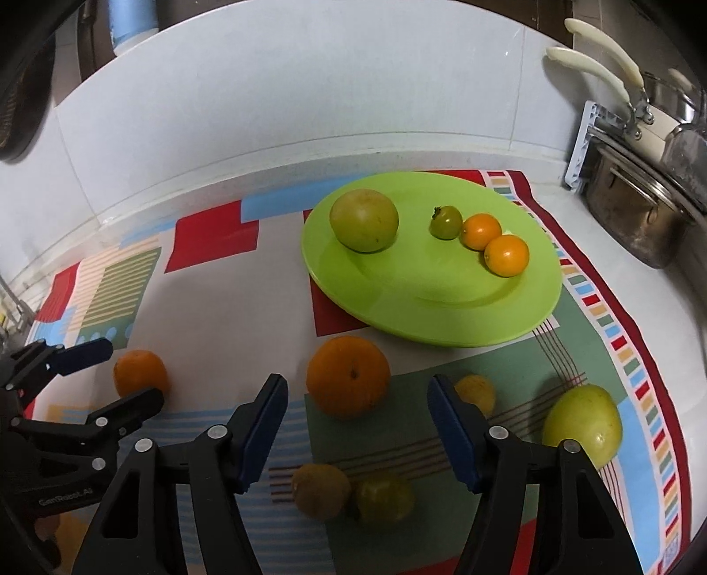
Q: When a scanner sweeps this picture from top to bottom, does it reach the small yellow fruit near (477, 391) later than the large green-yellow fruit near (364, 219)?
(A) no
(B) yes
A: (B) yes
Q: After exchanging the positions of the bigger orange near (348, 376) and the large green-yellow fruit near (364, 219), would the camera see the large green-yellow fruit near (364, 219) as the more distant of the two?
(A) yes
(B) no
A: (B) no
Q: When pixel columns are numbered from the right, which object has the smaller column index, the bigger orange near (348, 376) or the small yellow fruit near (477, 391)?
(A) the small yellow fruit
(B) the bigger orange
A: (A) the small yellow fruit
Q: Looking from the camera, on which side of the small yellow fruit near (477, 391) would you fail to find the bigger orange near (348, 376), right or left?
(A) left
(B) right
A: (B) right
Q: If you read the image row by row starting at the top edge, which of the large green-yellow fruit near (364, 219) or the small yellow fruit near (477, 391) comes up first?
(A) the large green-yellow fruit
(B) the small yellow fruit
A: (A) the large green-yellow fruit
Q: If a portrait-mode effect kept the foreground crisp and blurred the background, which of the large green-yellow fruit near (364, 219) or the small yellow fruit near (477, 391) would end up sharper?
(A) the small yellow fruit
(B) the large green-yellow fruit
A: (A) the small yellow fruit
